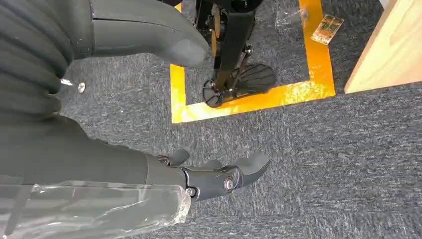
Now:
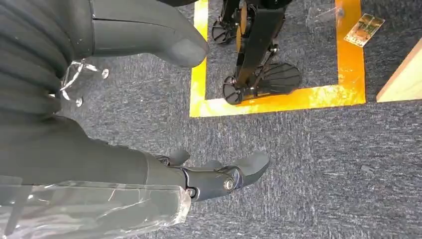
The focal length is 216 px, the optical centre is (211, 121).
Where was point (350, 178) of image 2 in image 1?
[329, 166]
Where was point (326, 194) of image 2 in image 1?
[309, 184]
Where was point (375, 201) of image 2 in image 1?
[353, 185]
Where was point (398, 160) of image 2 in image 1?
[369, 145]
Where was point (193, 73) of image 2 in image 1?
[172, 80]
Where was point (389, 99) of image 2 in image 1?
[355, 90]
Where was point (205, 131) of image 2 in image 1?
[189, 135]
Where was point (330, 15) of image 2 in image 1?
[296, 17]
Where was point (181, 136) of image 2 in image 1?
[165, 143]
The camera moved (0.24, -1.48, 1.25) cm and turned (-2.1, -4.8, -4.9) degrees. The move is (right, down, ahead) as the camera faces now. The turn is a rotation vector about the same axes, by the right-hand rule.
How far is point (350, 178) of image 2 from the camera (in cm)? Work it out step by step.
Same point in image 1: (329, 166)
Lens distortion: small
Without the rotation = (329, 166) rotated by (2.1, 4.8, 4.9) degrees = (348, 171)
Disparity in y = 171 - 178 = -7 px, too small to triangulate
Depth ≈ 53.8 cm
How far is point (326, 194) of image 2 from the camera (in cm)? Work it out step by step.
Same point in image 1: (309, 184)
Lens distortion: small
Without the rotation = (309, 184) rotated by (2.1, 4.8, 4.9) degrees = (325, 187)
Disparity in y = 187 - 194 = -7 px, too small to triangulate
Depth ≈ 55.5 cm
